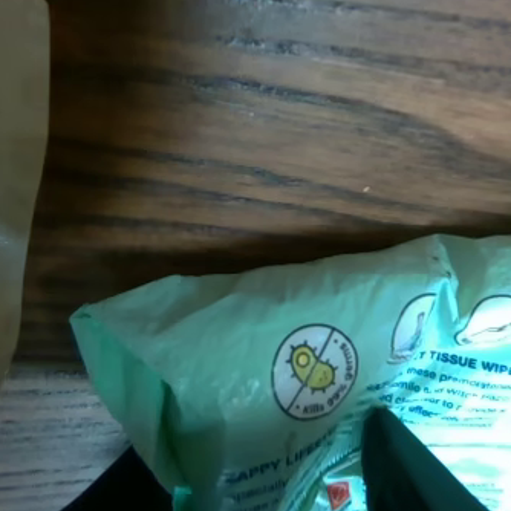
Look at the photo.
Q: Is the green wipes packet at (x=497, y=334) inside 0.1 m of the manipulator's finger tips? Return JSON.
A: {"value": true}
